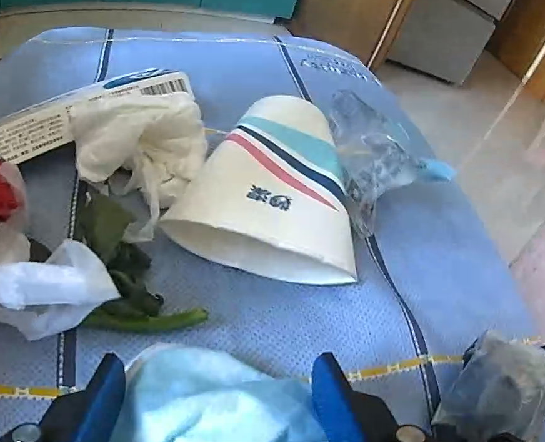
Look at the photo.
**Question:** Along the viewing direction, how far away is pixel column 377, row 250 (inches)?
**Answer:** about 8.5 inches

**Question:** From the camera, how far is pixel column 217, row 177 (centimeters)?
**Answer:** about 16.6 centimeters

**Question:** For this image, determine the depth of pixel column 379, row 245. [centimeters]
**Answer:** about 21.8 centimeters

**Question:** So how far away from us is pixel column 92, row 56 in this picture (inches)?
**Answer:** about 10.8 inches

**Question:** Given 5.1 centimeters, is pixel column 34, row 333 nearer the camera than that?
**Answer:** no

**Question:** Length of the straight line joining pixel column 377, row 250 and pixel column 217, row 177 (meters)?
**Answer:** about 0.104 meters

